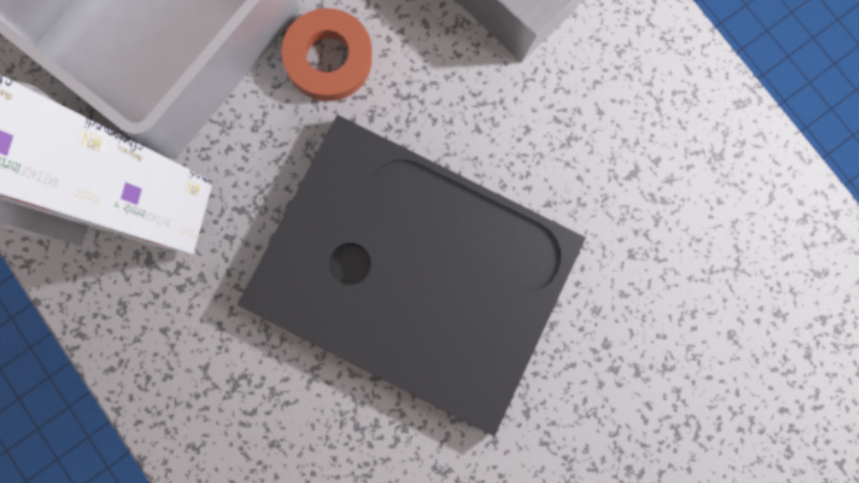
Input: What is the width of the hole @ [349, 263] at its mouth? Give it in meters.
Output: 0.03 metres
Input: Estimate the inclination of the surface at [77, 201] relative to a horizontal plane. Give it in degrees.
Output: 73°
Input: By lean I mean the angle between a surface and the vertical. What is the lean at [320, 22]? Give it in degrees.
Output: 89°
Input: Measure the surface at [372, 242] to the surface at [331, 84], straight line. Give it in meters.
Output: 0.12 metres
